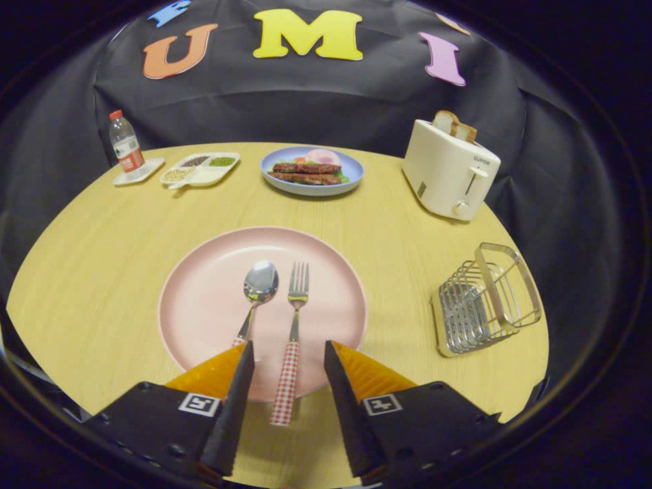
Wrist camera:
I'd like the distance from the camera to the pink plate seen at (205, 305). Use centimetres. About 18.7 cm.
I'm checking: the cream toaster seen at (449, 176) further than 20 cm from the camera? Yes.
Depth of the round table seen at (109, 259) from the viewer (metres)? About 0.201 m.
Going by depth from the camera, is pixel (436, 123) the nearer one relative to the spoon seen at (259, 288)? No.
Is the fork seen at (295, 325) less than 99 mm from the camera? No.
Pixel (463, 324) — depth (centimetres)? About 19.0 cm.
